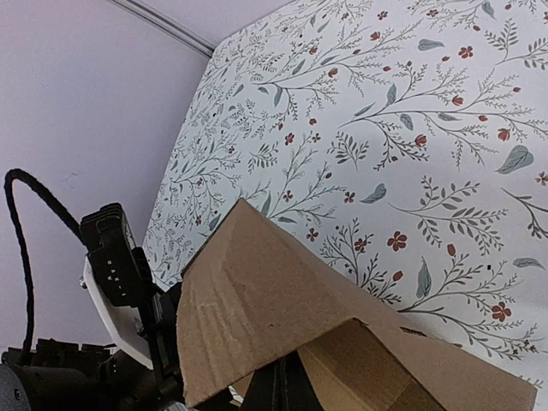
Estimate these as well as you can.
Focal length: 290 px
Prompt: Which of the spot at (276, 312) and the spot at (238, 241) is the camera farther from?
[1] the spot at (238, 241)
[2] the spot at (276, 312)
Response: 1

Prompt: Do you think the spot at (326, 122) or the spot at (176, 157) is closer to the camera?
[1] the spot at (176, 157)
[2] the spot at (326, 122)
Response: 2

Prompt: The spot at (211, 223) closer than 35 cm to the lens?
[1] No
[2] Yes
Response: 1

Prompt: how much behind the spot at (98, 282) is the spot at (381, 153)
[1] 14 cm
[2] 9 cm
Response: 1

Prompt: How far from the spot at (211, 223) is the spot at (381, 153)?
[1] 109 cm
[2] 218 cm
[3] 55 cm
[4] 28 cm
Response: 4

Prompt: need distance the spot at (238, 241) to the spot at (326, 122)
[1] 24 cm
[2] 49 cm
Response: 1

Prompt: How far apart are the spot at (98, 282) and the spot at (276, 312) in real space, point to point?
[1] 10 cm
[2] 5 cm
[3] 2 cm
Response: 1

